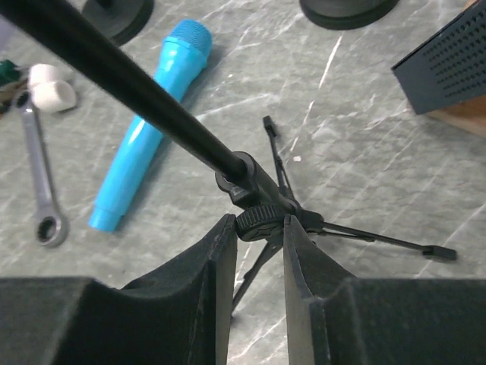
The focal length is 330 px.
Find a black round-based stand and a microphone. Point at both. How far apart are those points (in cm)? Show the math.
Black round-based stand: pixel (357, 15), depth ≈ 32.4 cm
Microphone: pixel (187, 46), depth ≈ 33.3 cm
Difference across the image ≈ 17.3 cm
Depth difference = 33.3 − 32.4 = 0.9 cm
Distance = √(difference across the image² + depth difference²) = √(17.3² + 0.9²) = 17.3 cm
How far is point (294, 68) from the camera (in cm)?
33.9
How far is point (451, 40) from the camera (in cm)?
17.7
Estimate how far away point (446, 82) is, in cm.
20.1
